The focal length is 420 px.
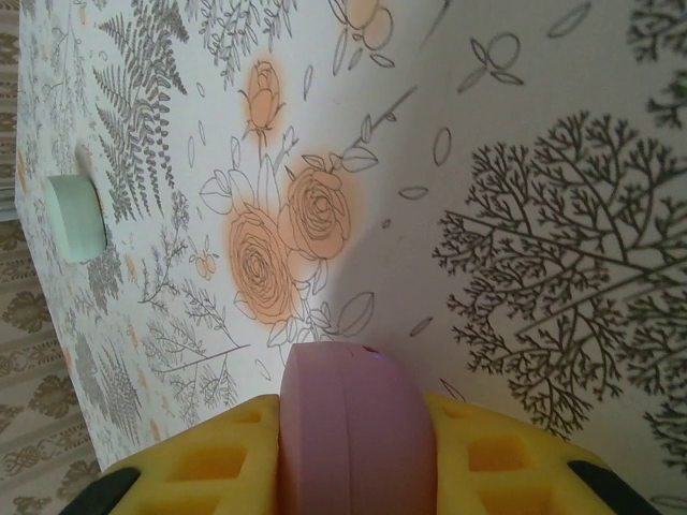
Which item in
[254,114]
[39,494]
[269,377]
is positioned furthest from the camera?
[39,494]

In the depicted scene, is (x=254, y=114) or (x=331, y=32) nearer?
(x=331, y=32)

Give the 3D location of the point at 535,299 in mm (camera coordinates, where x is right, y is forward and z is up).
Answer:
(36, 79, -8)

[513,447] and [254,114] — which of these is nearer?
[513,447]

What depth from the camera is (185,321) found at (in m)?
0.216

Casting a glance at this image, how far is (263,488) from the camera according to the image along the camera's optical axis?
2.59 inches

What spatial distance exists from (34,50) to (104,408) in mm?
359

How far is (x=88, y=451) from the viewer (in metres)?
0.667

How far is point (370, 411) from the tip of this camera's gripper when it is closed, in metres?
0.020

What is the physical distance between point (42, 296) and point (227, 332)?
0.675 meters

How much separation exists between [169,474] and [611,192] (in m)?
0.085

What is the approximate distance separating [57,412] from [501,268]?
2.598 feet

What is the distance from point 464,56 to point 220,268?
4.99 inches

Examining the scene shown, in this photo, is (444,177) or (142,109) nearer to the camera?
(444,177)

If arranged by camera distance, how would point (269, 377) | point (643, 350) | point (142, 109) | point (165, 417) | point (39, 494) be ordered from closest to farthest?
point (643, 350) → point (269, 377) → point (142, 109) → point (165, 417) → point (39, 494)

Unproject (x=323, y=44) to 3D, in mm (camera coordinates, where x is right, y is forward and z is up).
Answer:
(-6, 103, 53)

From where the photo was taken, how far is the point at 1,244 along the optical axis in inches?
26.32

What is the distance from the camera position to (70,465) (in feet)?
2.125

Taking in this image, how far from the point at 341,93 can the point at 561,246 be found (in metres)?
0.062

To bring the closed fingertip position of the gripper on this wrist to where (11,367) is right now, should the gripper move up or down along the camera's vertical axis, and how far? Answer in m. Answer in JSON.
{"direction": "down", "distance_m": 0.134}

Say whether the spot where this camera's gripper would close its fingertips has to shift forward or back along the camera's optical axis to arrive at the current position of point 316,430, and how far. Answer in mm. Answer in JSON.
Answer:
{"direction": "back", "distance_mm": 23}

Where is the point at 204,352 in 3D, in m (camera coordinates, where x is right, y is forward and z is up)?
(-0.070, 0.206, -0.047)

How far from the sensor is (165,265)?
21.7cm

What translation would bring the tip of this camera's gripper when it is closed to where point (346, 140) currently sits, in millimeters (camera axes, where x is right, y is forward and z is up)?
(-1, 12, 65)

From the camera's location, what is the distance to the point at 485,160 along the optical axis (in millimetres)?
80

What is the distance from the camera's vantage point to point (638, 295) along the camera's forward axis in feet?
0.218

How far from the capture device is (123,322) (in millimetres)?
310
